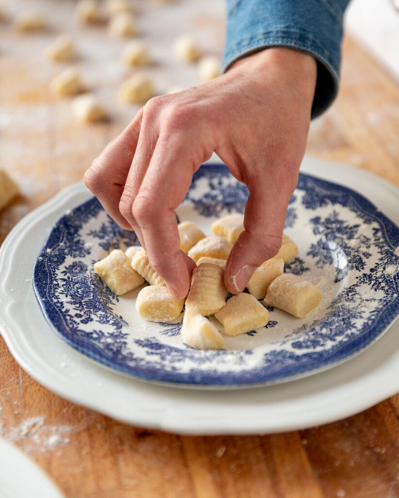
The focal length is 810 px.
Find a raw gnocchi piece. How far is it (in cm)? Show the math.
Position in the image: (293, 295)
Edge pixels: (267, 290), (320, 301)
Apparent size = √((320 - 267)² + (301 - 290)²) = 54 px
Actual size ≈ 2.9 cm
Depth = focal length × actual size / apparent size = 810 × 2.9 / 54 = 43.5 cm
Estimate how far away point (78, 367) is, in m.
0.396
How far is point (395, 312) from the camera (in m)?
0.411
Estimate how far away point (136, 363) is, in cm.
38.8
